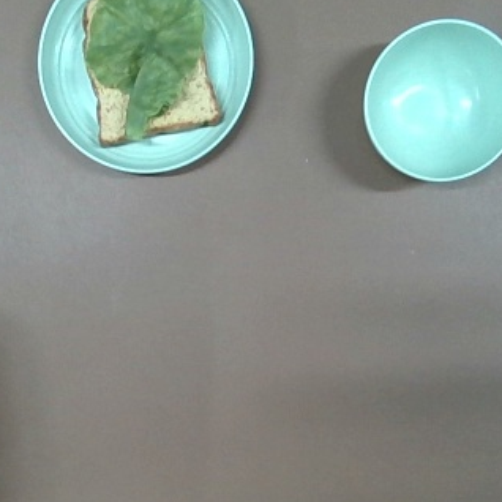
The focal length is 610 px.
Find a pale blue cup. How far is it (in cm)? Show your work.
Location: (445, 89)
Edge pixels: (443, 19), (443, 180)
Apparent size = 180 − 19 = 161 px
Actual size ≈ 13.4 cm
Depth = focal length × actual size ÷ apparent size = 610 × 13.4 ÷ 161 = 50.8 cm
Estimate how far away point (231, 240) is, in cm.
59.9
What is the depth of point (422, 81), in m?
0.56
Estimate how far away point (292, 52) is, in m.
0.57
